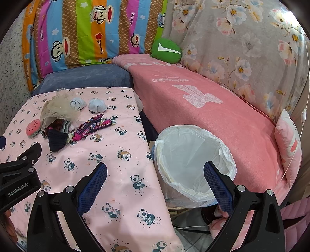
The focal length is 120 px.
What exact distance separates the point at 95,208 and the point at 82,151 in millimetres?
157

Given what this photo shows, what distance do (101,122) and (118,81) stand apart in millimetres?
590

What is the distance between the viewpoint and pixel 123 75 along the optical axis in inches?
32.38

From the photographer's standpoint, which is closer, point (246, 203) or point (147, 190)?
point (246, 203)

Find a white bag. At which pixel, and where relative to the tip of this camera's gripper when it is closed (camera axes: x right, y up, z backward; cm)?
(192, 161), offset (15.4, -9.5, -35.8)

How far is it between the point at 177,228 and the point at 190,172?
24.63 inches

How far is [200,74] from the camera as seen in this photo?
108.4 centimetres

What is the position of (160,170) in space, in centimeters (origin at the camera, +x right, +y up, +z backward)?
(1.1, -9.4, -27.2)

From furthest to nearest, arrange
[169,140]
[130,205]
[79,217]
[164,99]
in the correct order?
[164,99], [169,140], [130,205], [79,217]

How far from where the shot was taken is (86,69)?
80.0cm

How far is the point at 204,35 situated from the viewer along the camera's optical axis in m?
0.80

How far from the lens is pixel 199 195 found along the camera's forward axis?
226mm

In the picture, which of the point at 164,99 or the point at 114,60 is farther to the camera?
the point at 114,60

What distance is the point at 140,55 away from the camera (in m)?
1.11

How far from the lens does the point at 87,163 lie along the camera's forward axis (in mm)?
254

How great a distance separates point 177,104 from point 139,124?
20.9cm

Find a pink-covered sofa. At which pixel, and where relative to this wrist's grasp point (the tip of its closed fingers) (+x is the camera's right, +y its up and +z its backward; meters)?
(203, 104), offset (0.222, 0.155, -0.393)

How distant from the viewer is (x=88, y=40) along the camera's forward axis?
27.52 inches

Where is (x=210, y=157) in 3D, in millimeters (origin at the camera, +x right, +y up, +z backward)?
(203, -103, -410)
